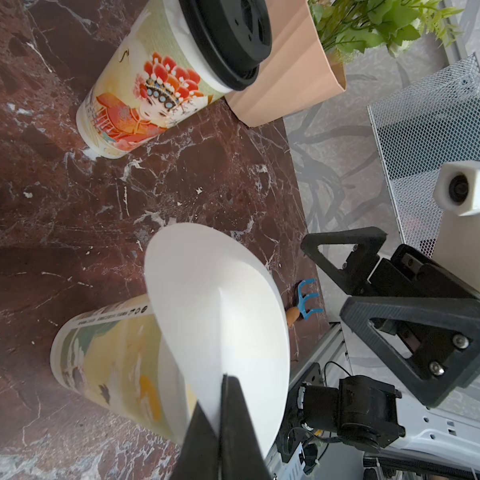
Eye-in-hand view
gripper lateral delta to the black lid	right: 5 mm
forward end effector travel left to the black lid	139 mm
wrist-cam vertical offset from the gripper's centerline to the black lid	up: 122 mm
